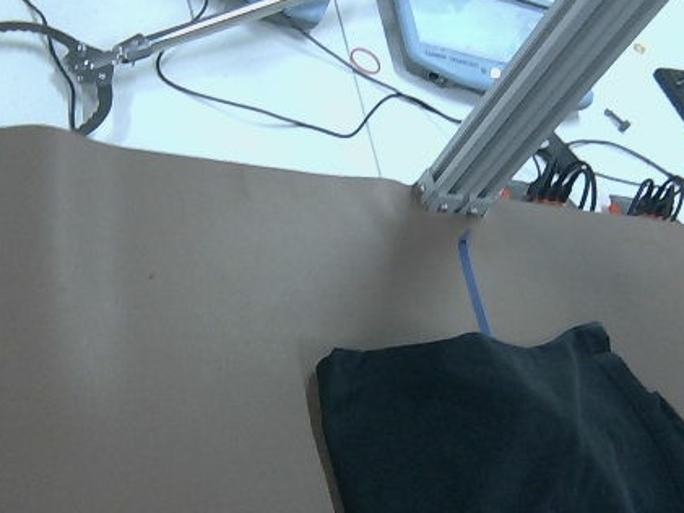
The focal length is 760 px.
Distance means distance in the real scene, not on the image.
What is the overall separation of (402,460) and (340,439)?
46 mm

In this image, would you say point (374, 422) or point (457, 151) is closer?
point (374, 422)

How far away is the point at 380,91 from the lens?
0.940m

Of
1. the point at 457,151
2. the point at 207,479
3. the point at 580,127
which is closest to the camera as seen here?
the point at 207,479

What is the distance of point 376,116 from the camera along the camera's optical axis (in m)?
0.910

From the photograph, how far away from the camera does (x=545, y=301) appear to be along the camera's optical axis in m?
0.686

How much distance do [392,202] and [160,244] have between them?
8.63 inches

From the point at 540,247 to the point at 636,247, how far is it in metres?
0.134

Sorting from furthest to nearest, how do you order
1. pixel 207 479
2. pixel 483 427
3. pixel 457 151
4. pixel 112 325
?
1. pixel 457 151
2. pixel 483 427
3. pixel 112 325
4. pixel 207 479

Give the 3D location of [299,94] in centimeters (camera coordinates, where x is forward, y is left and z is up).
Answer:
(87.5, 4.8, 18.5)

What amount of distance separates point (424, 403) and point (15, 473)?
0.272m

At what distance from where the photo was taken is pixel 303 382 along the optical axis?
53.4 centimetres

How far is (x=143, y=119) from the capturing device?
0.759 metres

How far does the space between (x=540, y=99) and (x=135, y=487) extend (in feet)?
1.319

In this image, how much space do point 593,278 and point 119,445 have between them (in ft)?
1.571

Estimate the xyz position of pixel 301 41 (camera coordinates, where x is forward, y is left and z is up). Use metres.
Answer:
(0.931, 0.049, 0.262)

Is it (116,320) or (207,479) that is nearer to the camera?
(207,479)

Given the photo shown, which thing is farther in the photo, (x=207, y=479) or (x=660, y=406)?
(x=660, y=406)

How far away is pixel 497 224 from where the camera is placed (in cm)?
71.6

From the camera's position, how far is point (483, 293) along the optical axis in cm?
65.9

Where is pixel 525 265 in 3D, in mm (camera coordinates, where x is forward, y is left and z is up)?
(701, -170, -8)

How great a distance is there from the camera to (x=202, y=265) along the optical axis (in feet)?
1.824

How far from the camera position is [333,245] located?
0.619 meters
